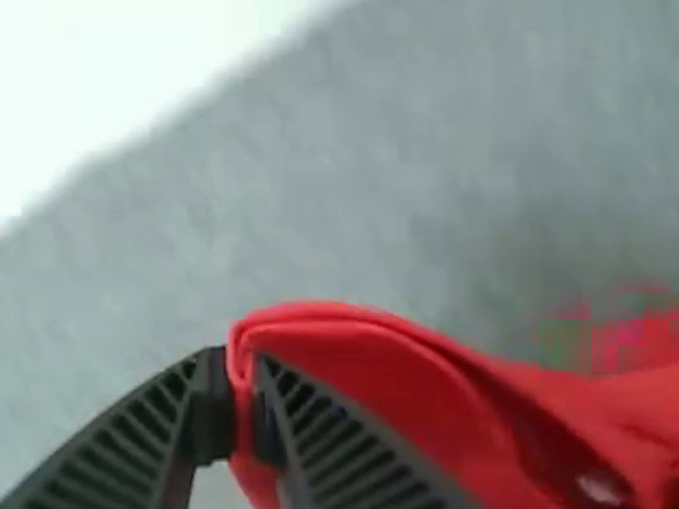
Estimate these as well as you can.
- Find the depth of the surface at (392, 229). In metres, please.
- 0.393 m.
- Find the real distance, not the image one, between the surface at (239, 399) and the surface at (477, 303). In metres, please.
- 0.252 m.
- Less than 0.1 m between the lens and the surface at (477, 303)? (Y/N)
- N.
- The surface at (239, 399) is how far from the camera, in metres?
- 0.124 m.
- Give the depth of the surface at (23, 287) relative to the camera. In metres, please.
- 0.461 m.
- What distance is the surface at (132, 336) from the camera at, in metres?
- 0.418 m.
